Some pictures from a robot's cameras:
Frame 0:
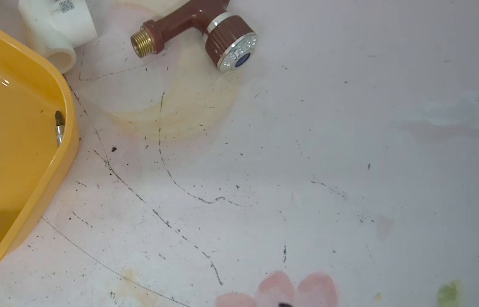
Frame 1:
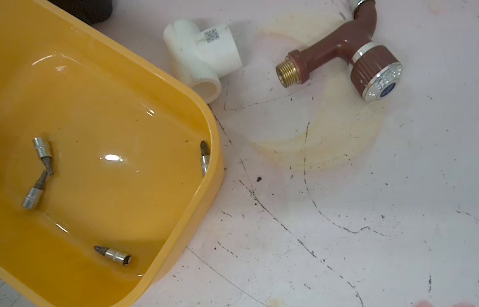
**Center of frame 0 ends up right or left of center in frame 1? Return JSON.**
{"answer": "right"}

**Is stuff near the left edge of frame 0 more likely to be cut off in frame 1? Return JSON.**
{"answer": "no"}

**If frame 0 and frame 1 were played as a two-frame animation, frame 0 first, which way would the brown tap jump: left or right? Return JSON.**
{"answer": "right"}

